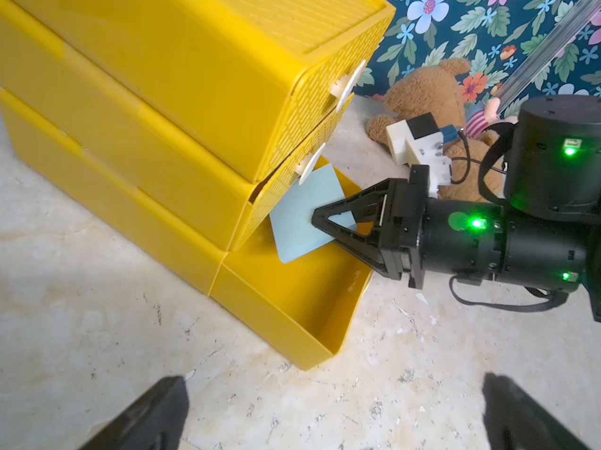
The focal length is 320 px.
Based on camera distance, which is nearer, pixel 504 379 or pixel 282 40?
pixel 504 379

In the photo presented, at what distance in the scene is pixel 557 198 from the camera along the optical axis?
0.163 m

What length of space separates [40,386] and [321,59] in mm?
265

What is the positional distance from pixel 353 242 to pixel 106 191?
19.6cm

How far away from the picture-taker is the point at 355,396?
30.2cm

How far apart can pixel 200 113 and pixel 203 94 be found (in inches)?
0.42

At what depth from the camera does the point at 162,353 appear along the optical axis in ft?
0.883

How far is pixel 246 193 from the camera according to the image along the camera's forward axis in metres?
0.189

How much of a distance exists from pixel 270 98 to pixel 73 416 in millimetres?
235

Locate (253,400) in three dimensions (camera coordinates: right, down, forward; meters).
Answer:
(-0.037, 0.135, 0.271)

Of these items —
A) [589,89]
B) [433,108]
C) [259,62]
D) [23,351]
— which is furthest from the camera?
[589,89]

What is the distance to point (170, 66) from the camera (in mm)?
164

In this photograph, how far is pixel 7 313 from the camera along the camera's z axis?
0.251 m

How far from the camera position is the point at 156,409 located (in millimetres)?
87

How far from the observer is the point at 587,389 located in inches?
16.97

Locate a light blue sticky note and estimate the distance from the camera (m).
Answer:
[301, 216], 0.285 m

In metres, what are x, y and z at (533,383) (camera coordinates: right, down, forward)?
(0.315, 0.201, 0.394)

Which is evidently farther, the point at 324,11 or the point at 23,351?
the point at 23,351
